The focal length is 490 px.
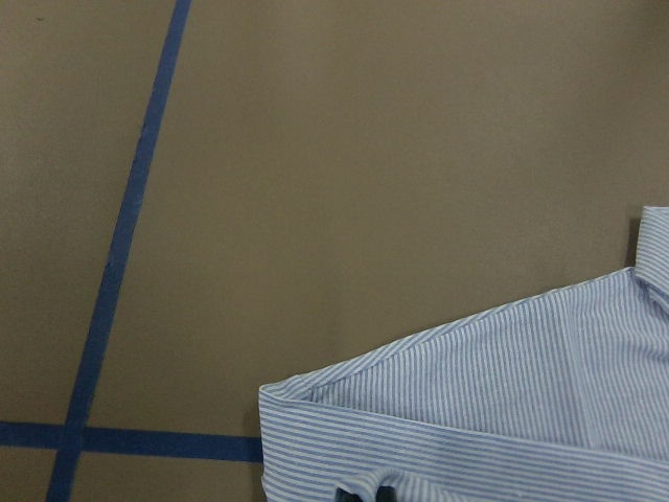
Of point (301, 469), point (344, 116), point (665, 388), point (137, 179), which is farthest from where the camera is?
point (344, 116)

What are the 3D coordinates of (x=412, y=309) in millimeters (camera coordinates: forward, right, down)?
(238, 38, 27)

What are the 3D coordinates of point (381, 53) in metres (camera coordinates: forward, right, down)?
(0.303, 0.029, -0.125)

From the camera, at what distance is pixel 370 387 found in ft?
0.714

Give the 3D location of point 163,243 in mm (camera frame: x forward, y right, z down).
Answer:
(246, -87, -5)

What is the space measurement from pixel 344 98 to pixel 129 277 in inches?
6.14

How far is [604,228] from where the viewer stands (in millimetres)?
261

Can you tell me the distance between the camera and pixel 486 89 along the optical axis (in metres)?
0.295

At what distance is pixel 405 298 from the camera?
0.239 meters

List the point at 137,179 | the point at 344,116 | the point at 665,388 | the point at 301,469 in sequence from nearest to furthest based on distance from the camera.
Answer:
the point at 301,469 → the point at 665,388 → the point at 137,179 → the point at 344,116

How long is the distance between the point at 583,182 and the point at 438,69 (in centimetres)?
10.9

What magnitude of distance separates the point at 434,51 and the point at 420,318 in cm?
17.4

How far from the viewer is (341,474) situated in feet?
0.653

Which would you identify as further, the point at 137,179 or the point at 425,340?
the point at 137,179

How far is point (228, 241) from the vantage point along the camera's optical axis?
0.248 m

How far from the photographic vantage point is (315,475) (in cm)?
19.9

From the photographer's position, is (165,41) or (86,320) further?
(165,41)

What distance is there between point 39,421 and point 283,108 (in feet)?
0.654

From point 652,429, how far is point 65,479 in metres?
0.255

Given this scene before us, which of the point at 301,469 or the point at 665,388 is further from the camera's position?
the point at 665,388

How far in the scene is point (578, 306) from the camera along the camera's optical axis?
0.238 meters

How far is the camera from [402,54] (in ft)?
0.994

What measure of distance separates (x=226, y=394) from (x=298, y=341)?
40 mm
